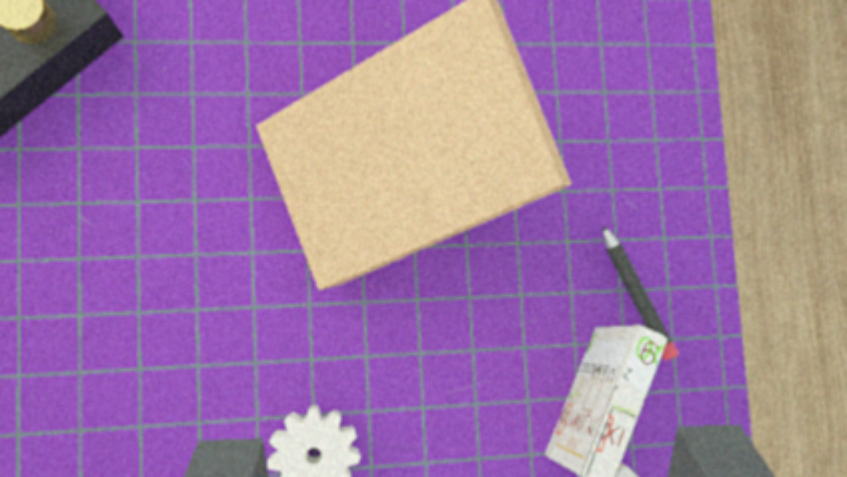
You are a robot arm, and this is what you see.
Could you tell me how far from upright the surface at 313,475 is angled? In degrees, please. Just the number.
89
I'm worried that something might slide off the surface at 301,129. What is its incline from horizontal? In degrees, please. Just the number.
34
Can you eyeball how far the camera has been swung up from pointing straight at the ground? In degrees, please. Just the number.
11
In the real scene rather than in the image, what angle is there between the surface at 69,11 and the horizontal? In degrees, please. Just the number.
0
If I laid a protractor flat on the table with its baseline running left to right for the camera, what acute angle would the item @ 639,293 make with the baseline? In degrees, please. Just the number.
63
